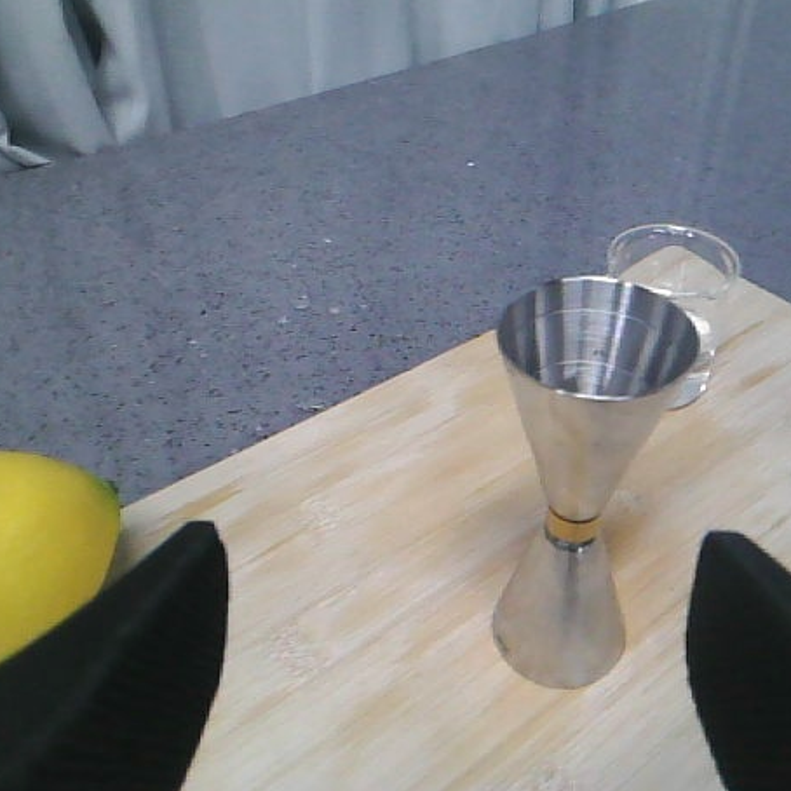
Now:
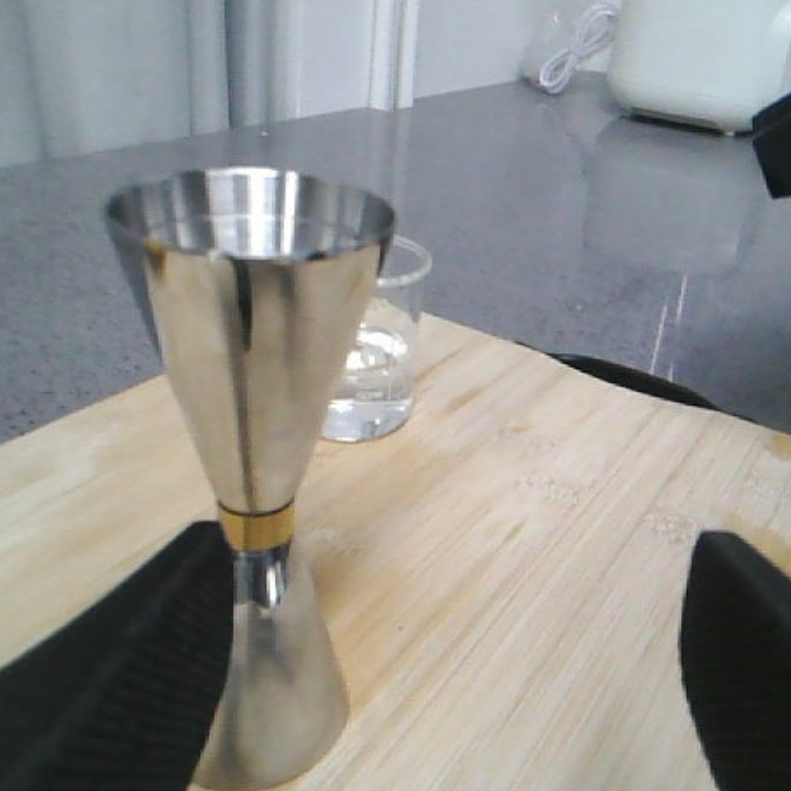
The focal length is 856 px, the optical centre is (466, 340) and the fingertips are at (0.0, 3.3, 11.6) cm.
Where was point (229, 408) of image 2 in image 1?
[564, 468]
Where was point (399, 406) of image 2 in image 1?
[698, 378]
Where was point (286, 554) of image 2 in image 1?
[592, 545]
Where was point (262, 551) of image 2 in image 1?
[575, 543]
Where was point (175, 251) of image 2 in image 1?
[540, 385]
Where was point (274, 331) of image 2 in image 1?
[598, 435]
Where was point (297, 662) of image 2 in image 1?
[591, 616]
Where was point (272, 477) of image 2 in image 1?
[587, 504]
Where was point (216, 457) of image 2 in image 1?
[553, 488]
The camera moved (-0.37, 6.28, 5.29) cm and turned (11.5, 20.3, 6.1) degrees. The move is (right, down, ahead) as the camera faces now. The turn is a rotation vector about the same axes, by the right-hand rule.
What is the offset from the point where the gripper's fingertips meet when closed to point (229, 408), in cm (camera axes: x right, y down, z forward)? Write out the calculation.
In image 1: (564, 468)
Lens distortion: small
With the camera's turn undone = (564, 468) rotated by (-11.5, -20.3, -6.1) degrees = (277, 662)
Disparity in y = 662 - 408 = 254 px
Pixels from centre = 662 - 340 = 322 px
Depth = (focal length * move down - pixels from centre * move ahead) / disparity = (856 * 6.28 - 322 * 5.29) / 254 = (5375.68 - 1703.38) / 254 = 3672.3 / 254 = 14.5 cm
Right of the camera = (x - centre x) * depth / focal length = (229 - 466) * 14.5 / 856 = -4.0 cm
Down from the camera = (y - centre y) * depth / focal length = (408 - 340) * 14.5 / 856 = 1.2 cm
Offset = (right, down, depth) - fingertips = (-4.0, 1.2, 14.5) - (0.0, 3.3, 11.6) = (-4.0, -2.1, 2.9) cm
If I closed now, would that point be between the fingertips? no
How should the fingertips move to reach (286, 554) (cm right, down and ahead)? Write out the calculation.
In image 1: (592, 545)
Lens distortion: small
With the camera's turn undone = (592, 545) rotated by (-11.5, -20.3, -6.1) degrees = (316, 743)
Disparity in y = 743 - 554 = 189 px
Pixels from centre = 743 - 340 = 403 px
Depth = (focal length * move down - pixels from centre * move ahead) / disparity = (856 * 6.28 - 403 * 5.29) / 189 = (5375.68 - 2131.87) / 189 = 3243.81 / 189 = 17.2 cm
Right of the camera = (x - centre x) * depth / focal length = (286 - 466) * 17.2 / 856 = -3.6 cm
Down from the camera = (y - centre y) * depth / focal length = (554 - 340) * 17.2 / 856 = 4.3 cm
Offset = (right, down, depth) - fingertips = (-3.6, 4.3, 17.2) - (0.0, 3.3, 11.6) = (-3.6, 1.0, 5.6) cm
If I closed now, would that point be between the fingertips? no
